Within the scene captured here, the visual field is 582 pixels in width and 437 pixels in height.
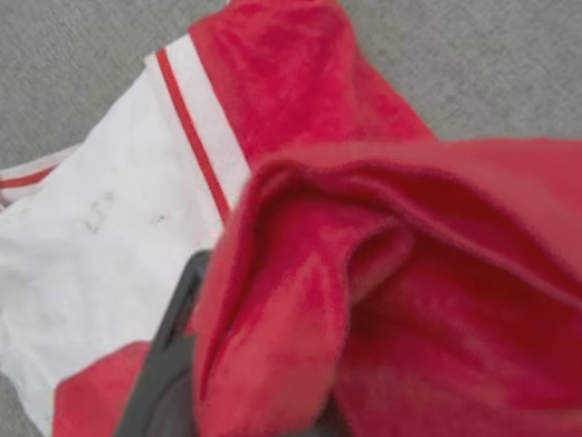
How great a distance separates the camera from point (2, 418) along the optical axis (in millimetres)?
196

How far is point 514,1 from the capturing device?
0.197 meters

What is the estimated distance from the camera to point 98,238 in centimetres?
17.1

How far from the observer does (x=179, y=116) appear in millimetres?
171

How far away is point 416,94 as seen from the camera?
0.628 feet

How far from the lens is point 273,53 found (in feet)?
0.560

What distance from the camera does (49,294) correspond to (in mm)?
178

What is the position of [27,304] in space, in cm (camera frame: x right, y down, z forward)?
(-9.3, 3.0, 18.2)

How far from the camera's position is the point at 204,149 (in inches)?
6.62

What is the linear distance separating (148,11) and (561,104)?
15.3 cm

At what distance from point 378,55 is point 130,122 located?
0.089 meters

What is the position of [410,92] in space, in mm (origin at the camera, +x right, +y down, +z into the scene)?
(40, -43, 192)

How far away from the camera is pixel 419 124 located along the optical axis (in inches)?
7.34

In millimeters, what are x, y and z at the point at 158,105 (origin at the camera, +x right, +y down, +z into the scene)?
(-43, -37, 174)
